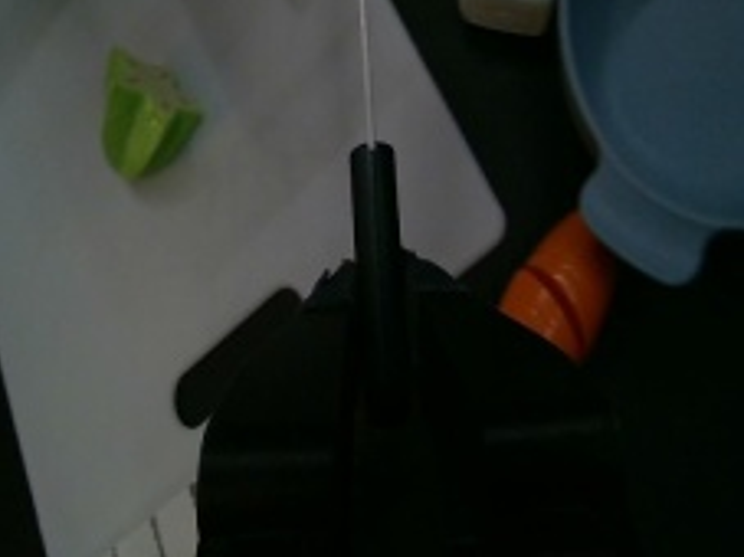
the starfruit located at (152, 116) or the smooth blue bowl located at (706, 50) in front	The smooth blue bowl
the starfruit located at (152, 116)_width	47 mm
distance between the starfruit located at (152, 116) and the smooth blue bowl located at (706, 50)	256 mm
